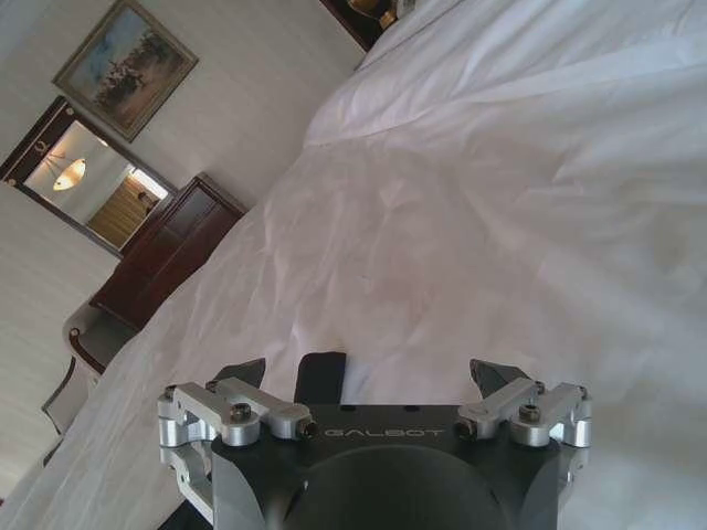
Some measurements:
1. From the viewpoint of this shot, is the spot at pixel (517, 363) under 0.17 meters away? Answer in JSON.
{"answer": false}
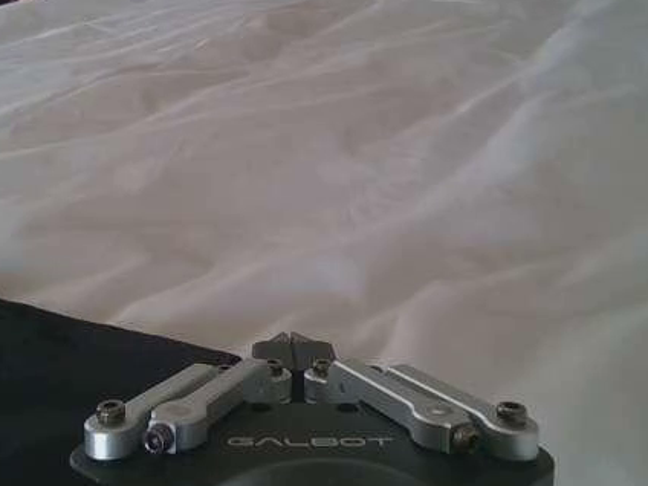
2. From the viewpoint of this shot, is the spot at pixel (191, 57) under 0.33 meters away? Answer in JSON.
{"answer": false}
